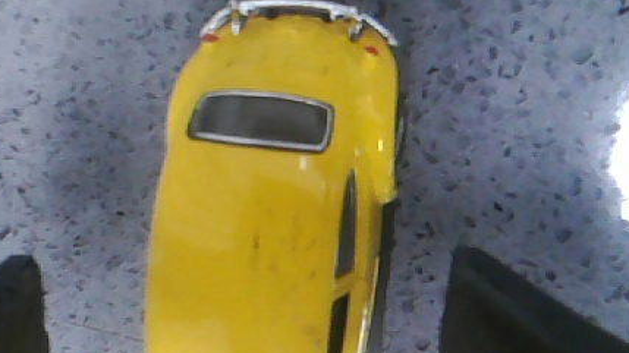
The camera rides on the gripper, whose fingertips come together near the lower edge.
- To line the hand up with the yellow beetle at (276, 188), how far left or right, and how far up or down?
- The move is 1 cm to the right and 2 cm up.
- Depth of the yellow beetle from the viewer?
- Depth: 12 cm.
